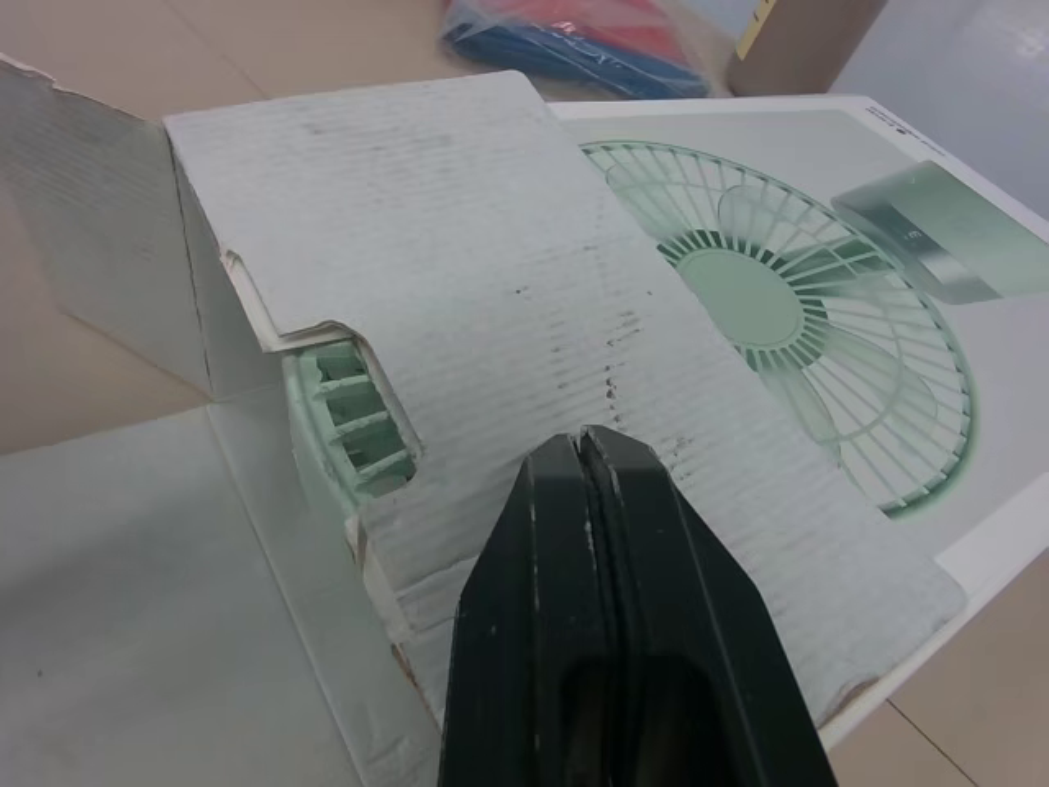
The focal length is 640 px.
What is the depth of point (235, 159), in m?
0.120
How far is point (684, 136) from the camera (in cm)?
18.4
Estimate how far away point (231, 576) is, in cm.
14.6
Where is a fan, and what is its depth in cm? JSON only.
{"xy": [817, 307], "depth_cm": 15.0}
